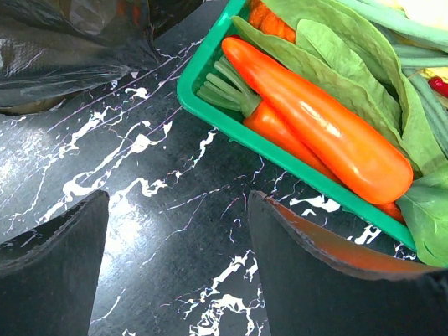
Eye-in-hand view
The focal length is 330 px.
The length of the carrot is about seven inches.
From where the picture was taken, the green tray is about eleven inches away.
